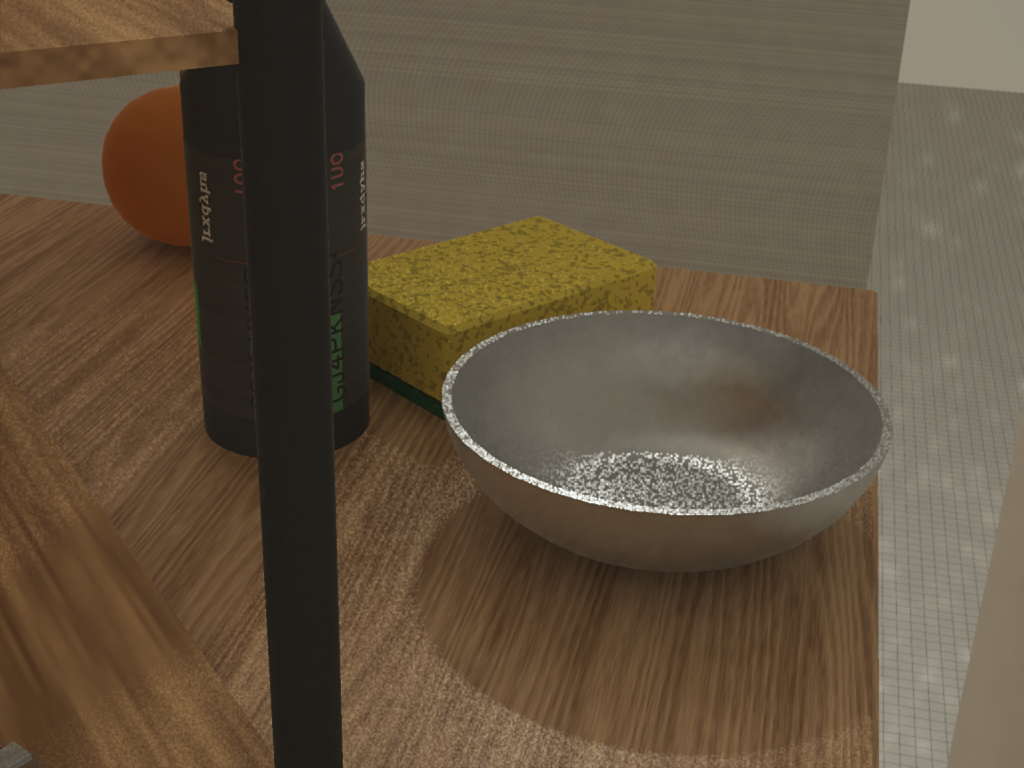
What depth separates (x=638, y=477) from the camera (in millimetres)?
479

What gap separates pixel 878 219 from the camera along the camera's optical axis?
3.530 m

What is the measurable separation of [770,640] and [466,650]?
0.087 m

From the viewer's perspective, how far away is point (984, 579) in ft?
6.885

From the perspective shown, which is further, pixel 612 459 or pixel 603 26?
pixel 603 26

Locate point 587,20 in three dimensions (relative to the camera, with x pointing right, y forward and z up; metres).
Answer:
(0.050, 0.943, 0.241)

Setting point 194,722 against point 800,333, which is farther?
point 800,333

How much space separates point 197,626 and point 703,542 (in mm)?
144

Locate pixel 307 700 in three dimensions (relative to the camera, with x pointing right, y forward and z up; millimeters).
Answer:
(-44, 308, -68)

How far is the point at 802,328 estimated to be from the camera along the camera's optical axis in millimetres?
606

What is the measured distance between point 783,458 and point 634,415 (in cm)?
5.6

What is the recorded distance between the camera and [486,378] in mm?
480

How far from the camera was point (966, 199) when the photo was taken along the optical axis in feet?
12.117

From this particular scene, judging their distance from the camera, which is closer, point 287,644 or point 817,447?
point 287,644

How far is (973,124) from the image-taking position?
171.20 inches

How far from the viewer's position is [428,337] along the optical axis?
0.511m

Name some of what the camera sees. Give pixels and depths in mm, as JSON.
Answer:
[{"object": "sponge", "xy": [488, 296], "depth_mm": 530}]

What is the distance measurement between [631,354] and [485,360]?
60mm
